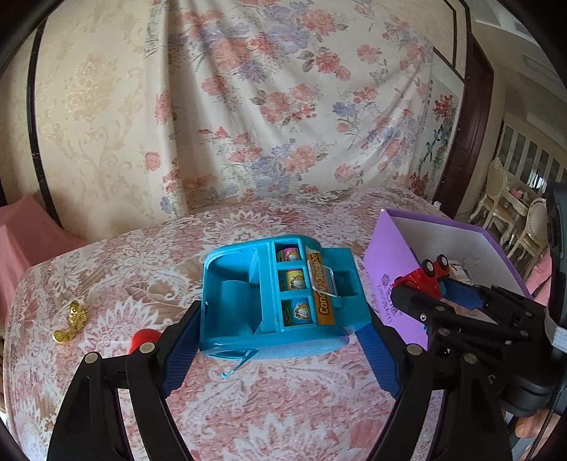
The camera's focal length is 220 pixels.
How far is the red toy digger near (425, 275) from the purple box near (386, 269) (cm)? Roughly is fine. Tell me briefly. roughly 18 centimetres
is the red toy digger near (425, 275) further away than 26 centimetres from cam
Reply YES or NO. NO
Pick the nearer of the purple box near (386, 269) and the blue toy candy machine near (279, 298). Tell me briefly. The blue toy candy machine sits closer.
